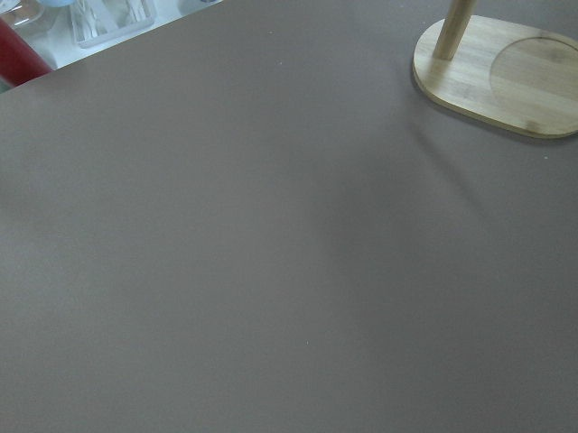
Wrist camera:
- measured depth of the point at (519, 277): 16.9 inches
- camera range to the point at (40, 65): 23.8 inches
- farther from viewpoint the point at (83, 401) vs the point at (14, 89): The point at (14, 89)
- deeper of the point at (366, 296) and the point at (564, 24): The point at (564, 24)
- the point at (308, 262) depth (from camera): 17.8 inches
- Euclidean the point at (308, 262)–the point at (40, 65): 19.3 inches
